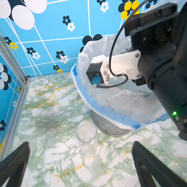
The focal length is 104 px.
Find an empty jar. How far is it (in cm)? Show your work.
Location: (86, 139)
Endpoints: (77, 140), (97, 139)
Size in the image = √((97 − 77)² + (140 − 139)²) = 20 px
Physical size ≈ 4.8 cm
Depth = focal length × physical size / size in the image = 104 × 4.8 / 20 = 25.0 cm
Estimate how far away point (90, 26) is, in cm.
52.6
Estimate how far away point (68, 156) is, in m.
0.377
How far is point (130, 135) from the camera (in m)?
0.405
